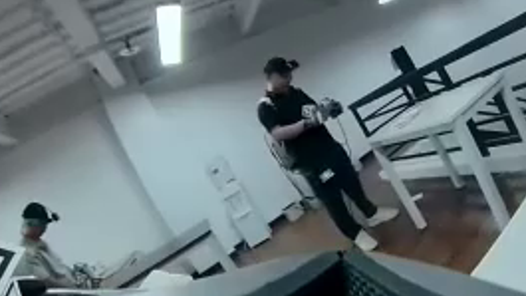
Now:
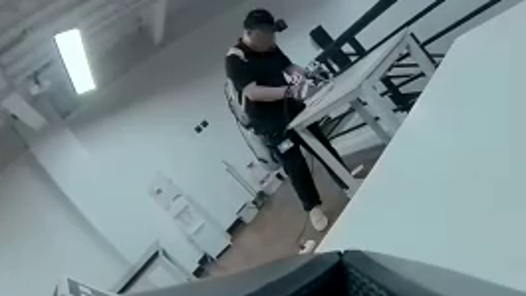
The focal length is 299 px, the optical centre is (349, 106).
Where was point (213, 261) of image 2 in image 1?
[249, 249]
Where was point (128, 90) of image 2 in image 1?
[208, 70]
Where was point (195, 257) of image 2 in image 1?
[233, 241]
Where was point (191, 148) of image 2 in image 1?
[255, 136]
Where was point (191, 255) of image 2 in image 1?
[231, 239]
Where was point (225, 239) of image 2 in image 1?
[265, 231]
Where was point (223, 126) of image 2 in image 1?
hidden
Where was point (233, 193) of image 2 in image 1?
[283, 190]
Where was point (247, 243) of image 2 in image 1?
[285, 240]
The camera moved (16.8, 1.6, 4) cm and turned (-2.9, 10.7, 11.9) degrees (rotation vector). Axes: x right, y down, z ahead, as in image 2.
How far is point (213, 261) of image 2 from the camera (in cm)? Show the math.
In image 1: (249, 249)
Lens distortion: too large to triangulate
Depth ≈ 307.5 cm
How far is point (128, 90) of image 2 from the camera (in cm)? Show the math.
In image 1: (208, 70)
Lens distortion: too large to triangulate
Depth ≈ 319.5 cm
